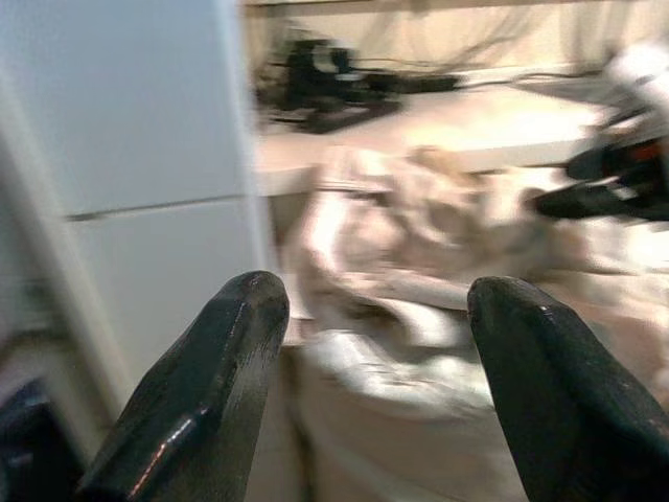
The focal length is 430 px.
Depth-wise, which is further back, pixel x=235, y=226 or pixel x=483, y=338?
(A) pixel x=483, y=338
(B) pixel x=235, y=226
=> (B)
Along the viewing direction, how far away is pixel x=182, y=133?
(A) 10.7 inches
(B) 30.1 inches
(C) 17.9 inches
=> (A)
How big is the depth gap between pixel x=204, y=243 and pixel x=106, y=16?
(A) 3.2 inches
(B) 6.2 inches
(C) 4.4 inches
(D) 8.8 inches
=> (A)
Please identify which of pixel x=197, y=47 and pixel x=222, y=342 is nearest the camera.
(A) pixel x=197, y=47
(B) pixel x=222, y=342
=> (B)
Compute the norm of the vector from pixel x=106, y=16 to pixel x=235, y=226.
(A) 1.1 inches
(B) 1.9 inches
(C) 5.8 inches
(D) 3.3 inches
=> (C)
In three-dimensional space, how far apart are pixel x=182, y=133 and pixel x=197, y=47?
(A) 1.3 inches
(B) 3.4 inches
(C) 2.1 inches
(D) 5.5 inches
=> (C)
